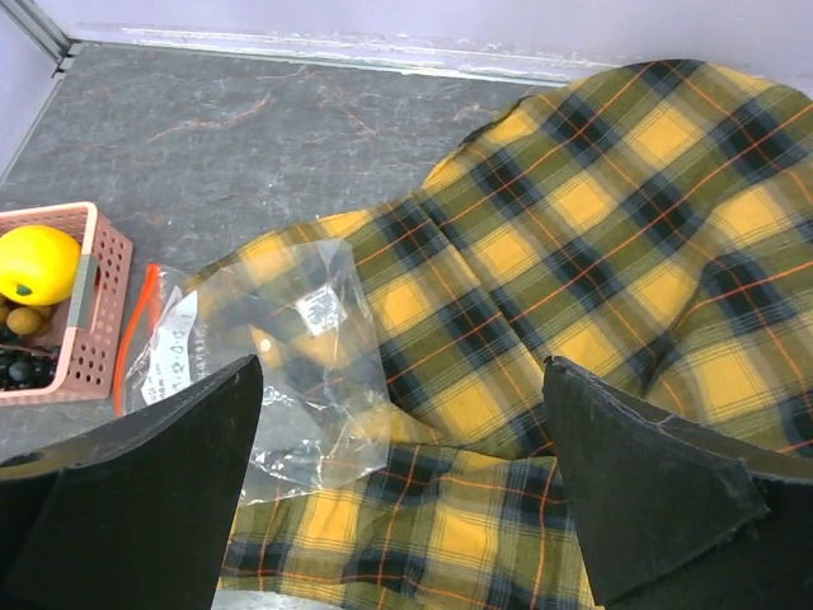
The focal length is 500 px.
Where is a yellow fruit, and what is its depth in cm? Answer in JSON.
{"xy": [41, 254], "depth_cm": 47.7}
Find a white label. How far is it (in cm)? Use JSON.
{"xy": [320, 308], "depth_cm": 53.2}
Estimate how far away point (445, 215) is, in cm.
55.0
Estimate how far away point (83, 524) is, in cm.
6.7
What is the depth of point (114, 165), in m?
0.652
